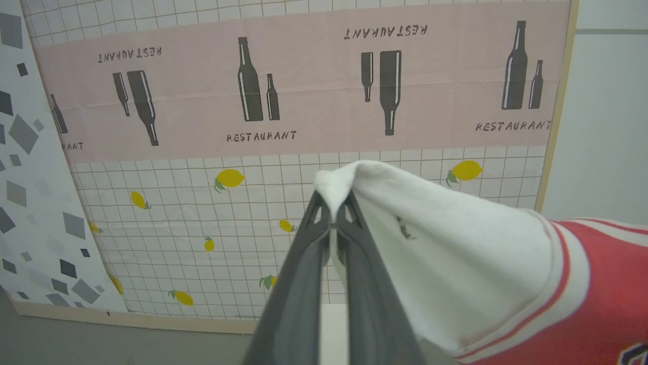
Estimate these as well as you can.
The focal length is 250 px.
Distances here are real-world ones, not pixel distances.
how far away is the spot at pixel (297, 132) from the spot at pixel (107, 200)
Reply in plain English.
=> A string stretched from the spot at pixel (107, 200) to the spot at pixel (297, 132) would measure 58.9cm.
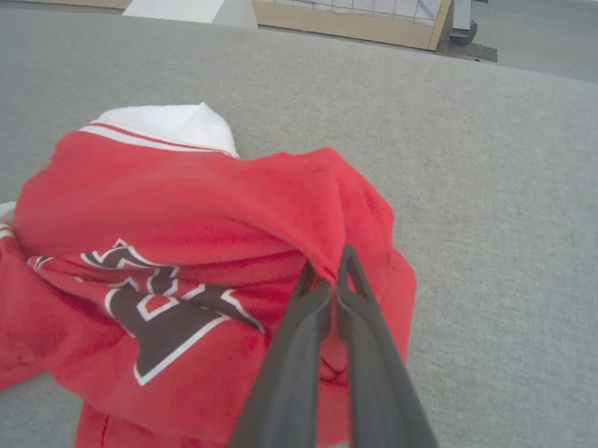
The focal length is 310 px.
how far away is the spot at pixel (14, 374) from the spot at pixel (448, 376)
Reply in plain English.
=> A string stretched from the spot at pixel (448, 376) to the spot at pixel (14, 374) would measure 26.0cm.
